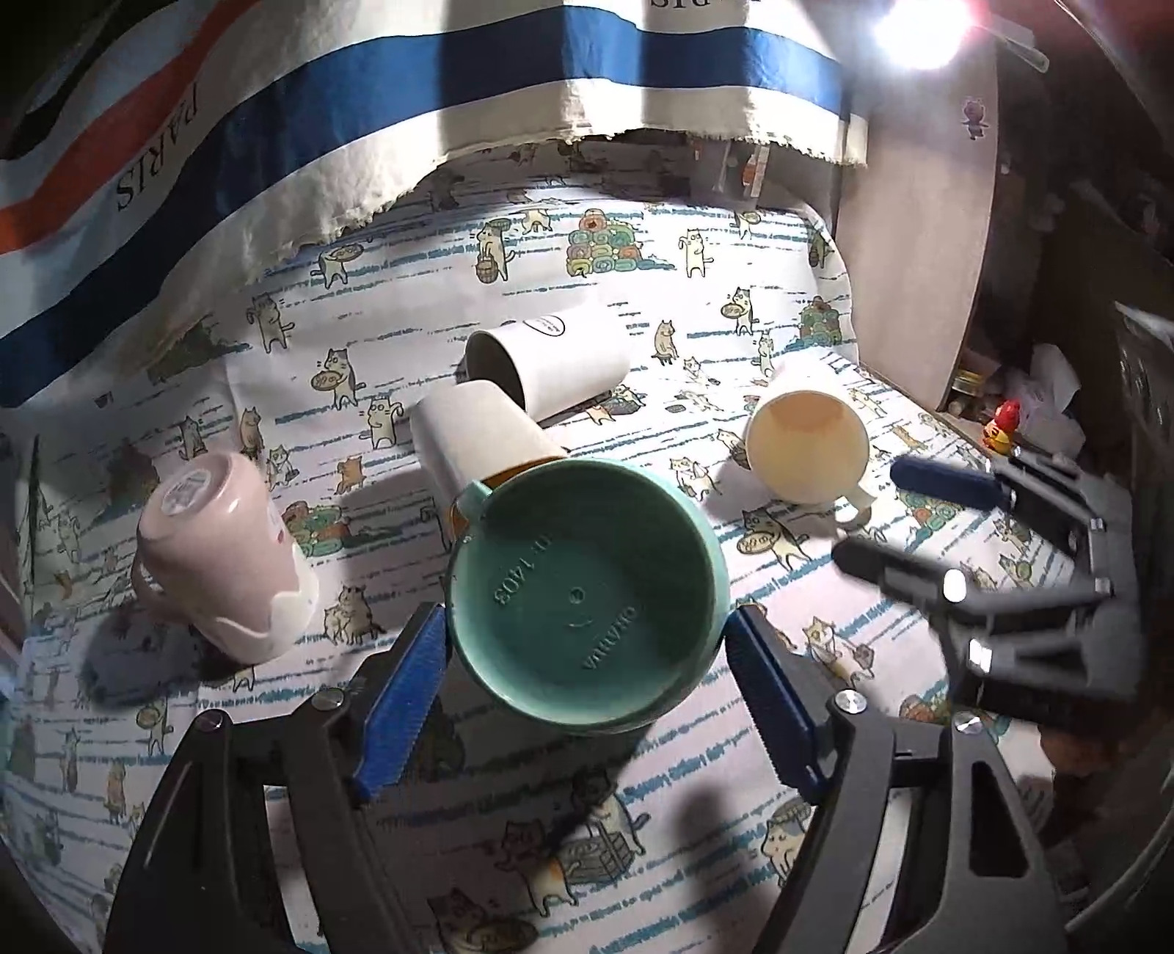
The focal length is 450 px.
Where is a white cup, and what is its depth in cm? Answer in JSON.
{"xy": [552, 362], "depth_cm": 30.0}
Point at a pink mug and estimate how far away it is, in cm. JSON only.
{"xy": [218, 551], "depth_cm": 14.9}
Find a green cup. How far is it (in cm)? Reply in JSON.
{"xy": [588, 581], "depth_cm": 11.8}
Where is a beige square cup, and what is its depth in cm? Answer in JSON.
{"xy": [470, 435], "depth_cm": 22.0}
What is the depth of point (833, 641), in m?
0.196
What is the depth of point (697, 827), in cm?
13.8
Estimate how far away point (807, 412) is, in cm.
23.7
